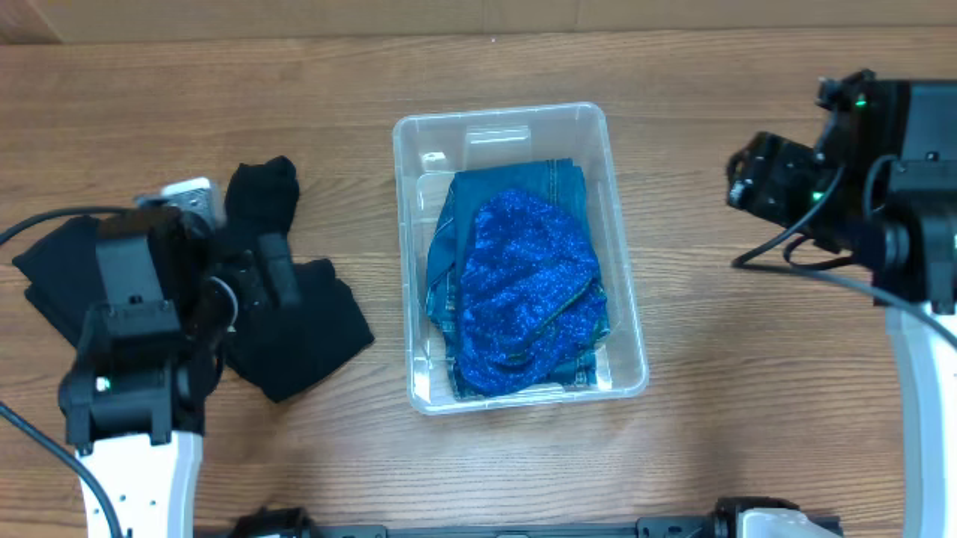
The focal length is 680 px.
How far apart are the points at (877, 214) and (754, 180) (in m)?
0.162
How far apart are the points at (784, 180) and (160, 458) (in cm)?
50.6
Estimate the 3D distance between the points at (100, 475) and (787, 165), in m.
0.546
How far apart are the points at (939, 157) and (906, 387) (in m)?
0.149
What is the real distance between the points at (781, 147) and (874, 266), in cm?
16.9
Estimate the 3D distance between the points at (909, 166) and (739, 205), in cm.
16.4
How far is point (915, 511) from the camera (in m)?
0.410
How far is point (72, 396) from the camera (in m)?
0.429
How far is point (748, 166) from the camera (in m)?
0.578
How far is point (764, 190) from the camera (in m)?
0.563
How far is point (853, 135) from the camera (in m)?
0.479
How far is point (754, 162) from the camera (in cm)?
57.6
